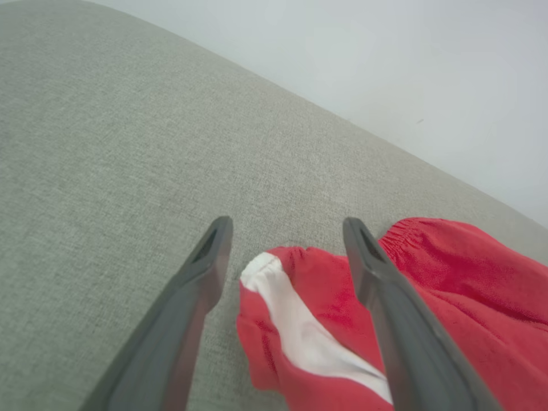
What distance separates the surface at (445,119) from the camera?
531 millimeters.
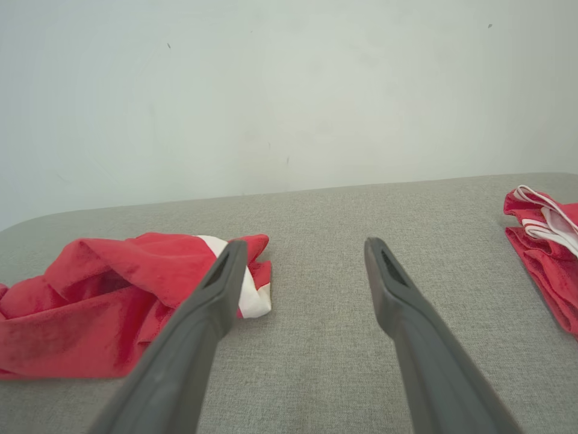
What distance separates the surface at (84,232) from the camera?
451 millimeters.
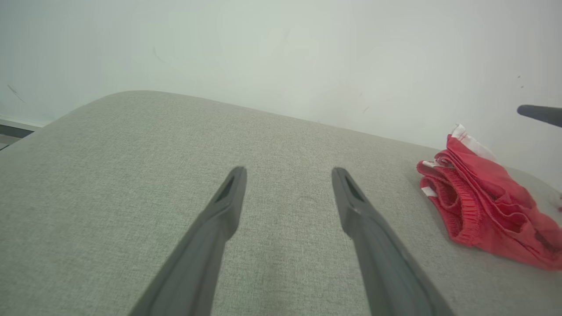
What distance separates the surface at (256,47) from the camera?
538 millimeters.
